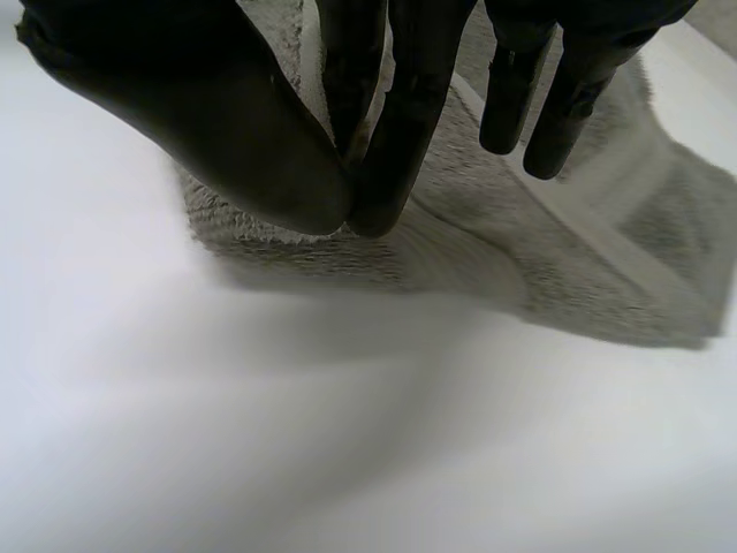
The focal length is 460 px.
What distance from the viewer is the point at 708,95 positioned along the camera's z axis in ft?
1.65

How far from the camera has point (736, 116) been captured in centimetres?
48.6

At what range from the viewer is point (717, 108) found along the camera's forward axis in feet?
1.60

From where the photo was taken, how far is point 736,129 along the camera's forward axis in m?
0.47
